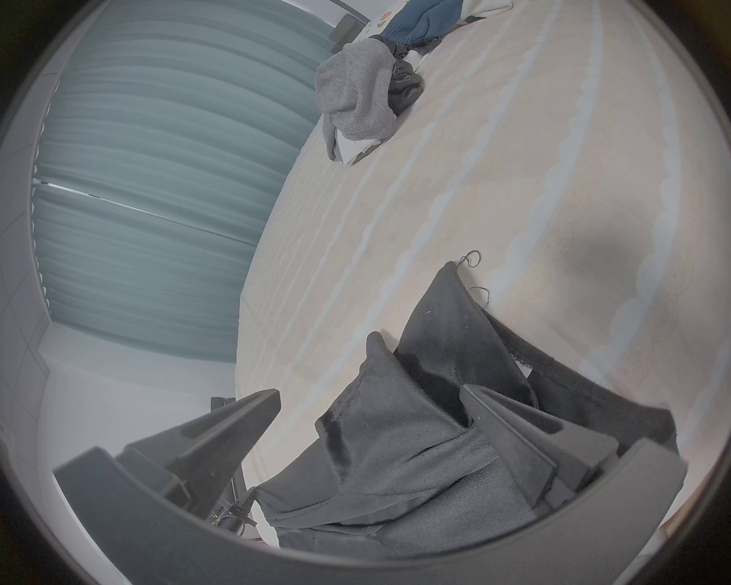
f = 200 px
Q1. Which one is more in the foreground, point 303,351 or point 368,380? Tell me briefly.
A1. Point 368,380 sits closer.

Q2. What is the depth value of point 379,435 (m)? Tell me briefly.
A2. Looks like 0.137 meters.

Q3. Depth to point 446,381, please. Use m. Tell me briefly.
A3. Roughly 0.111 meters.

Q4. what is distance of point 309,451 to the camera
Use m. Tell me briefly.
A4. Close to 0.215 meters.

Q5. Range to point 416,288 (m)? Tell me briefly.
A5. Somewhere near 0.160 meters.

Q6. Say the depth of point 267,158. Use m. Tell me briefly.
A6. Maybe 1.079 meters.

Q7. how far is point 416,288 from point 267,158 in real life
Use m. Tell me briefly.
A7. roughly 1.459 meters

